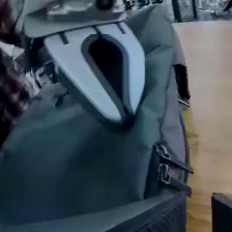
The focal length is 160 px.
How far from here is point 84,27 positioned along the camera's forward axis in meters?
0.162

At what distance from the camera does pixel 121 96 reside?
15.1 centimetres

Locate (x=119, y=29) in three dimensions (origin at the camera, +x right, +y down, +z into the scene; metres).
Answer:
(-0.002, -0.095, 0.172)

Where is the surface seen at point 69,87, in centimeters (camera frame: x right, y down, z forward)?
(-4.1, -2.4, 14.5)

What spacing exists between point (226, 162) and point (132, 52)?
163mm

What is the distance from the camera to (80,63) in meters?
0.145

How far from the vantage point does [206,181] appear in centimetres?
14.1

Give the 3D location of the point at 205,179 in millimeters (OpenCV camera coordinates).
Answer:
(91, 72, 143)

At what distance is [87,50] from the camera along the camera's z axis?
15.4 centimetres

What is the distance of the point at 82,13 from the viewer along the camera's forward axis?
6.10 inches

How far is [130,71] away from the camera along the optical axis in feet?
0.524

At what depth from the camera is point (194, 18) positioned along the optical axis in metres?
2.460

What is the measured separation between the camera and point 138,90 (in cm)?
15.4

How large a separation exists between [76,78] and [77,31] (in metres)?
0.053
